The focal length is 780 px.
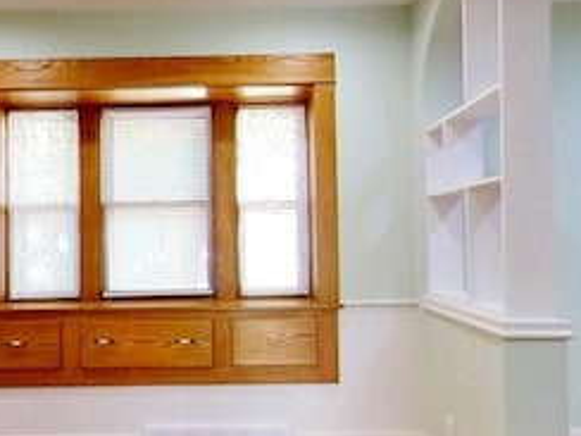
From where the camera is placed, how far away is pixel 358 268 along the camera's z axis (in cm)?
417

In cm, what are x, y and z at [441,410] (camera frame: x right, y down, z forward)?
(71, 91, 364)

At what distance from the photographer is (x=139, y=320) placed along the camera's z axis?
4101mm

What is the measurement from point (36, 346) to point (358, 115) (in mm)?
2111

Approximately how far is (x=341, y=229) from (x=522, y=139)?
152cm

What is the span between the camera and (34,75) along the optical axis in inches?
161

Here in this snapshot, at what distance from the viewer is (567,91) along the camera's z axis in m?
4.27

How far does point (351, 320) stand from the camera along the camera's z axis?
4138 mm

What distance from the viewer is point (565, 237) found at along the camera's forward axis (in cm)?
420

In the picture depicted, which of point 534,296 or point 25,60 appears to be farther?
point 25,60

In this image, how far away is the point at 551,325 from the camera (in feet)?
8.94

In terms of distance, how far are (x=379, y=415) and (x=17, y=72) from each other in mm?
2635

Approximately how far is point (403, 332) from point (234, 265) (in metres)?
1.00

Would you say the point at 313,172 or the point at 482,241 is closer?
the point at 482,241

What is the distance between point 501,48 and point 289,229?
1876 mm

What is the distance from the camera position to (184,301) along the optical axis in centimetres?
427

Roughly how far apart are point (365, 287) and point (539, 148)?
1.57 meters

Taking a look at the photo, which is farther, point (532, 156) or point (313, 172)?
point (313, 172)

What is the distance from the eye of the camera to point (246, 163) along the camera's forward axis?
4.44 meters

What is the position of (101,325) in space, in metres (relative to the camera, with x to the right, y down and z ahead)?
(-1.02, 0.58, 4.09)

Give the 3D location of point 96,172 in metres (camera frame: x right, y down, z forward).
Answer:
(-1.11, -0.25, 4.40)
